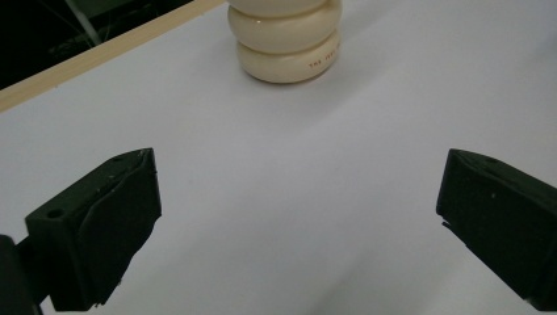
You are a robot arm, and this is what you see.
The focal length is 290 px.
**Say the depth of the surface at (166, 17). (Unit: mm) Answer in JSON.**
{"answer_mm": 442}

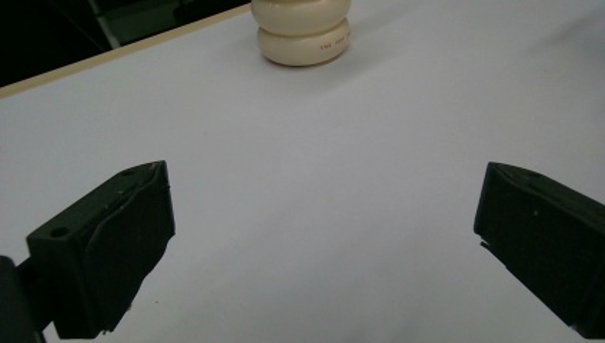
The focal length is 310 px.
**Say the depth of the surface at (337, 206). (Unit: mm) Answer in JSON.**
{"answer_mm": 197}

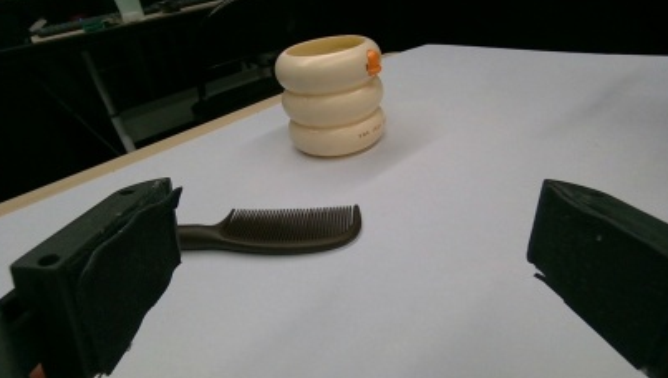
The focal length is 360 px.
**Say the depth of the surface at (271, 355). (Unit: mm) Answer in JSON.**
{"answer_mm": 187}

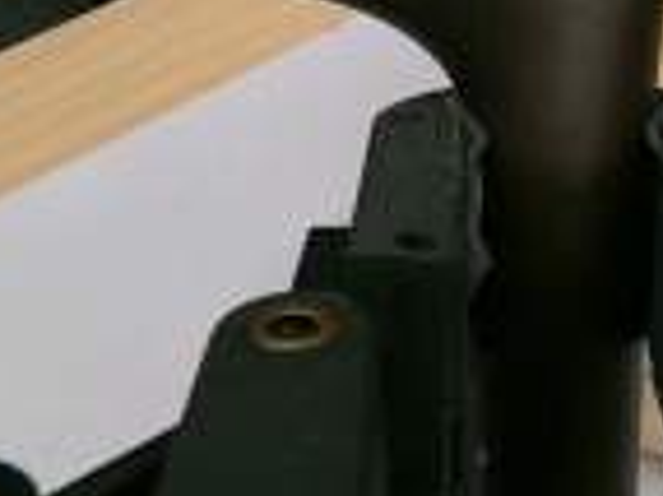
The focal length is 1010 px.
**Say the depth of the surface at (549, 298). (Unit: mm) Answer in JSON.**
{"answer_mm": 99}

